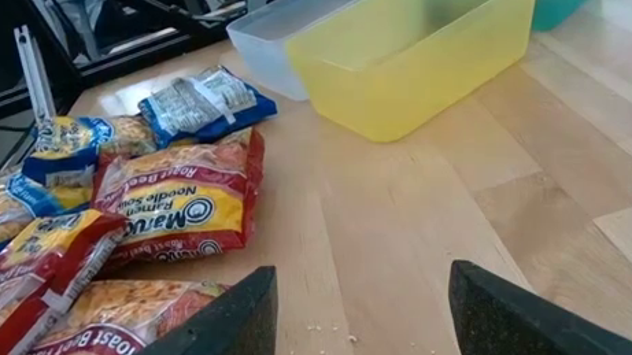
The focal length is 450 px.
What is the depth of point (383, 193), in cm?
30.5
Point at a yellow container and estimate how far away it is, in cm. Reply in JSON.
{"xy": [425, 41], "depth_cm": 30.7}
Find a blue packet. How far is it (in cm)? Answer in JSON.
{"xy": [206, 104], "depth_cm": 42.0}
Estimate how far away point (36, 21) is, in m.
0.644
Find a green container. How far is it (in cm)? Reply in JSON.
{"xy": [560, 3], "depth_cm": 40.2}
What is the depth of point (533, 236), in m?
0.243
